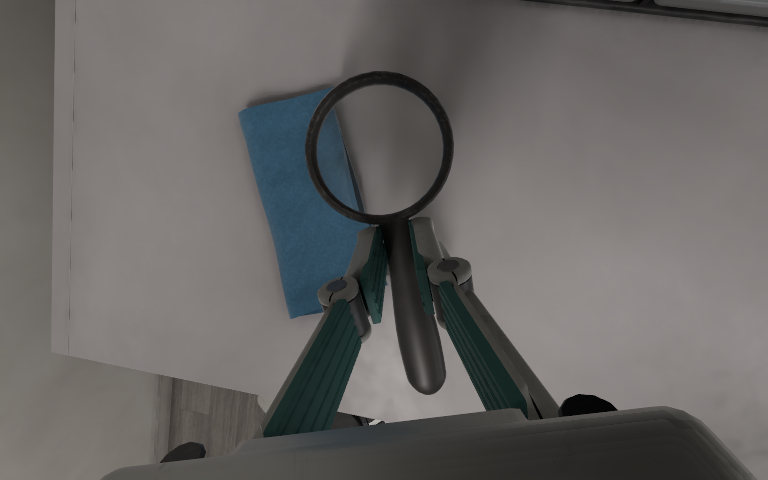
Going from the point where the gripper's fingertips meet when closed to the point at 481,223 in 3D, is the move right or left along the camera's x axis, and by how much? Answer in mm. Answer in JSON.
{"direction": "right", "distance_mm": 67}

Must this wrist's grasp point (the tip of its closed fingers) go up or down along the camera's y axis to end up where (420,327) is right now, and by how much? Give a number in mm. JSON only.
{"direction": "down", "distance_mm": 42}

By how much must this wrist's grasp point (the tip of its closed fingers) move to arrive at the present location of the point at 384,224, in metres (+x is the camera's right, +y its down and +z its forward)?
(-0.007, -0.017, 0.010)

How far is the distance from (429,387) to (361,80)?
17.8 cm

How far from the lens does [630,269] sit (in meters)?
0.24

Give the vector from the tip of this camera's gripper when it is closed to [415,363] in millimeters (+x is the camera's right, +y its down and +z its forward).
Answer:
(11, 64, 13)

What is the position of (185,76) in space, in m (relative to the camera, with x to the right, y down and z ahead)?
(-0.157, -0.129, 0.252)

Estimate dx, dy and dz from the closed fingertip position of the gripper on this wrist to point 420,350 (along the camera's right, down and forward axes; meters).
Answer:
(0.013, 0.056, 0.012)

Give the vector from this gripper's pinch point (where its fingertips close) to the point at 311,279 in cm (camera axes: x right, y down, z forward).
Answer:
(-6.5, 2.3, 8.0)

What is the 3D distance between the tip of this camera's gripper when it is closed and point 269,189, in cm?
12.9

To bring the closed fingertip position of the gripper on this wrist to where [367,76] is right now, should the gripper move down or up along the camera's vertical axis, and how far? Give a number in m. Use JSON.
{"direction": "up", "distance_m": 0.097}

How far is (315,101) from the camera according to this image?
0.23 meters

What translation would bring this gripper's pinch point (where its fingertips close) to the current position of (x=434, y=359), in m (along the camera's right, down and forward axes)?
(0.022, 0.061, 0.013)

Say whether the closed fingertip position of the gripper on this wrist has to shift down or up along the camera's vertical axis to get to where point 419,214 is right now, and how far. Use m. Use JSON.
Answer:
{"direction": "up", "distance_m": 0.028}

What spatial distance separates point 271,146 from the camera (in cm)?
24.0

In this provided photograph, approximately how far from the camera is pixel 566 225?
0.24 metres

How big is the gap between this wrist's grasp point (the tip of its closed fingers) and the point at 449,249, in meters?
0.09

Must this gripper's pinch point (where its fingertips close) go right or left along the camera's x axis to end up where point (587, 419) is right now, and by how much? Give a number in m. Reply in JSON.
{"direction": "right", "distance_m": 0.021}
